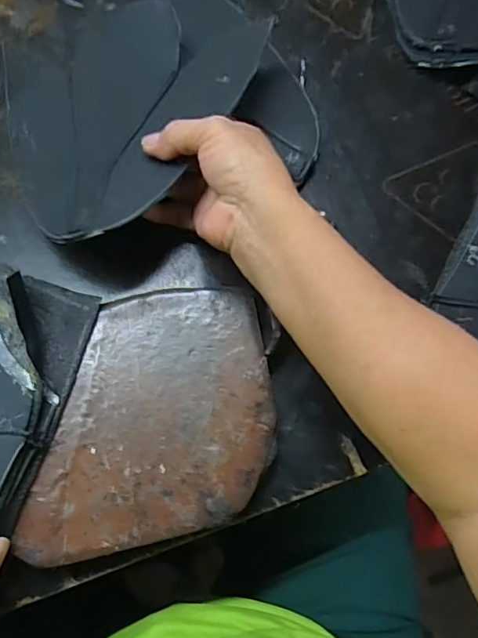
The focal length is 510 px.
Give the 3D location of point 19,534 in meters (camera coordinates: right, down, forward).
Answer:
(-0.148, 0.145, 0.312)

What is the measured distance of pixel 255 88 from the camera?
46.3 cm

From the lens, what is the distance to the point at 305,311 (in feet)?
1.038

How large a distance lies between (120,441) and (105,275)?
144 millimetres

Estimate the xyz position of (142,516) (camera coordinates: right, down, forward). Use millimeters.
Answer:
(-66, 134, 323)

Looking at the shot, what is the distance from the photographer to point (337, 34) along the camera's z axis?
0.487m

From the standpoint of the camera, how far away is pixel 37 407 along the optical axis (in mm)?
331

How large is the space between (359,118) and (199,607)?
42.2 centimetres

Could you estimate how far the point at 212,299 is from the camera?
0.382 meters

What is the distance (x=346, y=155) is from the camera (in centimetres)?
44.9

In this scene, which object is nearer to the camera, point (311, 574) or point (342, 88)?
point (311, 574)

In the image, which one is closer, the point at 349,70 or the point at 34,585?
the point at 34,585

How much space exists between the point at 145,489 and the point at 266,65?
0.363 meters

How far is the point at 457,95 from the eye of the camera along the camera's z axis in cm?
46.9

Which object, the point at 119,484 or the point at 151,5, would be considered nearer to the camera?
the point at 119,484

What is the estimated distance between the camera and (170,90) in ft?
1.339

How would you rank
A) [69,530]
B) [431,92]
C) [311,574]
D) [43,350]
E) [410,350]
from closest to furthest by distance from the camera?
1. [410,350]
2. [69,530]
3. [43,350]
4. [311,574]
5. [431,92]

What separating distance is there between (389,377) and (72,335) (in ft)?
0.708

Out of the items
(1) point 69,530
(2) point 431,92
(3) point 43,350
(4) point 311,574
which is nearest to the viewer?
(1) point 69,530

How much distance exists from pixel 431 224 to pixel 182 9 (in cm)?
25.4

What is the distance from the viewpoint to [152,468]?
33.5cm

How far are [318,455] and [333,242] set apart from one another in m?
0.151

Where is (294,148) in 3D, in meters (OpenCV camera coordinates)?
(0.041, -0.128, 0.431)
